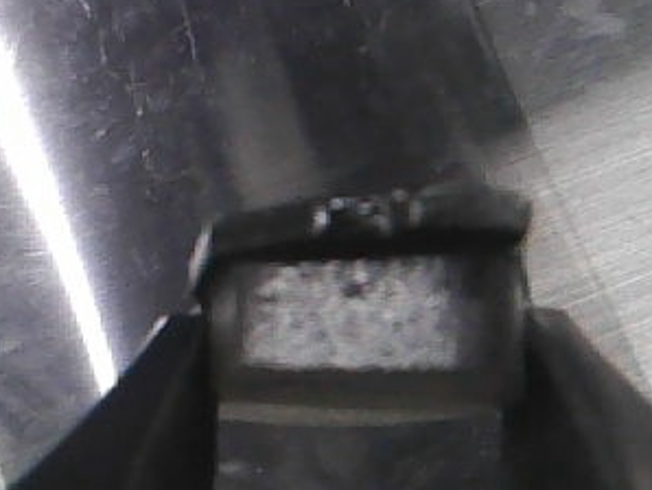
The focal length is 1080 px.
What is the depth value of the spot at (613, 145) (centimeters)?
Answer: 30.4
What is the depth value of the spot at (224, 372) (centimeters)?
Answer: 11.3
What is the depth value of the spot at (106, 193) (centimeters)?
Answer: 30.4
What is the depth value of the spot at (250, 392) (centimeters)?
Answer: 11.2
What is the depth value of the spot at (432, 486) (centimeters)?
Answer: 30.4
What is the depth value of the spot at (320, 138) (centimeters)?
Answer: 30.4
